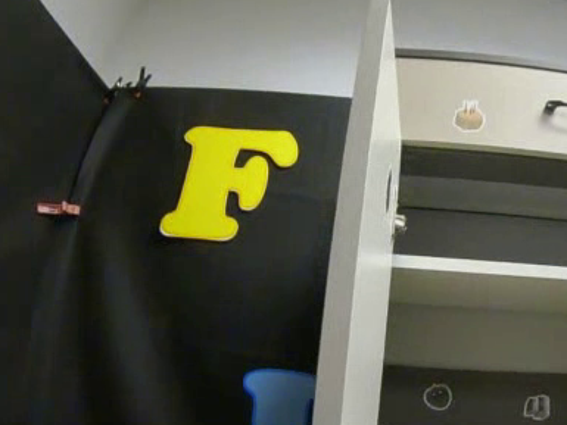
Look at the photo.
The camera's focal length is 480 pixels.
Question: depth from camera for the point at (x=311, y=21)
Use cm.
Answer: 174.4 centimeters

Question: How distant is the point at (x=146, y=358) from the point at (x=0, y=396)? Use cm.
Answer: 33.4 centimeters

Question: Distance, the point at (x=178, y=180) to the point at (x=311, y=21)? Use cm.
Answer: 108.0 centimeters

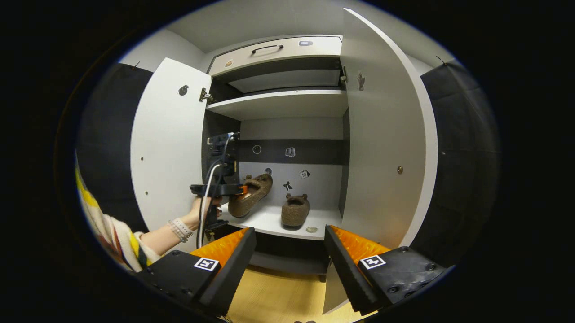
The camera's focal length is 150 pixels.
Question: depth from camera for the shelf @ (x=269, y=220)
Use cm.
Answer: 45.7 centimeters

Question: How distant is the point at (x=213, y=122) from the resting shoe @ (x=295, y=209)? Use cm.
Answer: 47.6 centimeters

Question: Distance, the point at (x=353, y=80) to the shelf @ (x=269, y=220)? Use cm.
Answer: 51.9 centimeters

